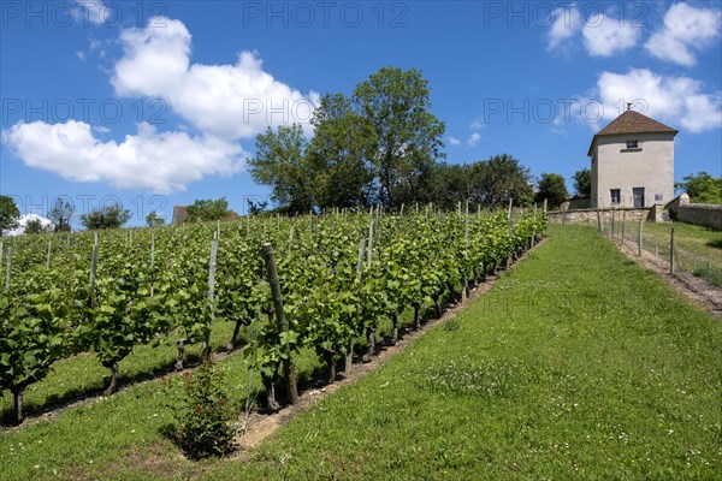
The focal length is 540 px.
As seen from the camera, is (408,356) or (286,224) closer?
(408,356)

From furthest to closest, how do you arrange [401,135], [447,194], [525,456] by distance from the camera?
[447,194]
[401,135]
[525,456]

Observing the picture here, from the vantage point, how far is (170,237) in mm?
23984

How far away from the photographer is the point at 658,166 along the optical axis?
41.1 meters

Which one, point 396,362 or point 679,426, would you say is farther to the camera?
point 396,362

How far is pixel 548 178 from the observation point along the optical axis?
220 feet

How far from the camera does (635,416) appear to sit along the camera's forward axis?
21.8 ft

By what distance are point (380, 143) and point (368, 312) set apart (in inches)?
1527

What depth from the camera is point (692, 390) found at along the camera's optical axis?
7.67 meters

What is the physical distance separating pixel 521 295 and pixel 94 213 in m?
55.6

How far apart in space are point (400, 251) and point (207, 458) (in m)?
8.11

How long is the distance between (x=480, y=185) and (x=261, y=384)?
2045 inches

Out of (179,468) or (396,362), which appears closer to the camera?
(179,468)

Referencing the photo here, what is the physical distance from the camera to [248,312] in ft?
35.4

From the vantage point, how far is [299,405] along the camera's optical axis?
303 inches

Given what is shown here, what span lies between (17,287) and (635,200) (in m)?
41.7

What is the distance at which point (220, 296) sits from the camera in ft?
35.0

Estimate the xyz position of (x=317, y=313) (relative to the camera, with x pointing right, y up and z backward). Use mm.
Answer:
(-668, -1107, -8203)

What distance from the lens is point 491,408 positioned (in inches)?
273

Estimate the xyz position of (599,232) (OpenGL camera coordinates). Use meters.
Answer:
(12.26, 0.40, -27.69)

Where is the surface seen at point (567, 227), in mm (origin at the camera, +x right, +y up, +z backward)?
(12019, 736, -31422)

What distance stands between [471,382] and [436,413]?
3.83 ft

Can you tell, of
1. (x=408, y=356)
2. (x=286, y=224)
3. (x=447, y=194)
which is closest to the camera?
(x=408, y=356)
